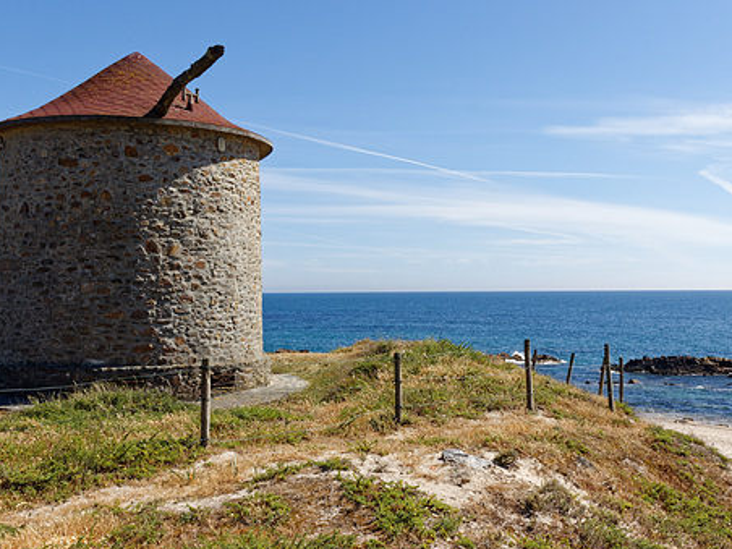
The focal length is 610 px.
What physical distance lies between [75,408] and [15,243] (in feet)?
16.0

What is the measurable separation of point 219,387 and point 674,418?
84.7 feet

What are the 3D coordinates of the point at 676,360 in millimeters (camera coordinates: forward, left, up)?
(50584, -26267, -7283)

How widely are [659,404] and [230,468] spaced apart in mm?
34132

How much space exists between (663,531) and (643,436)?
5.10m

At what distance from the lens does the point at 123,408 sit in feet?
39.9

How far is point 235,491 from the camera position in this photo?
24.1 feet

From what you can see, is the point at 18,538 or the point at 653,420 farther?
the point at 653,420

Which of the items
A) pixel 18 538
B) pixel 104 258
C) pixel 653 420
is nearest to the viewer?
pixel 18 538

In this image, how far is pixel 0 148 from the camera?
50.4 feet

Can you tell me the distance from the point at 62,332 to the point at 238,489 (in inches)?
344

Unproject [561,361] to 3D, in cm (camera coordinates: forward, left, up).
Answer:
(5382, -1738, -778)

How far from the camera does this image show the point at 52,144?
14313 millimetres

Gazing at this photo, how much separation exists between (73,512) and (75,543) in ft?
4.14

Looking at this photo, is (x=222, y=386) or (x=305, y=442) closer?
(x=305, y=442)

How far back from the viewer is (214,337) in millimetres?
15149

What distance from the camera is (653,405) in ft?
116

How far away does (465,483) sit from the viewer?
8.02 m

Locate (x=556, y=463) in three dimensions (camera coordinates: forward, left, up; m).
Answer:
(9.21, -2.89, -2.87)

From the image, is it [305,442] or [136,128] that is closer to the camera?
[305,442]

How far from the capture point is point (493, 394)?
13.6 metres

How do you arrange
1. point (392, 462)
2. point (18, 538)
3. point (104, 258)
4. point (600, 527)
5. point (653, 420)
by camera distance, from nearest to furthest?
1. point (18, 538)
2. point (600, 527)
3. point (392, 462)
4. point (104, 258)
5. point (653, 420)

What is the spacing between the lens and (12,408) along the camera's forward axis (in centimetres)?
1316
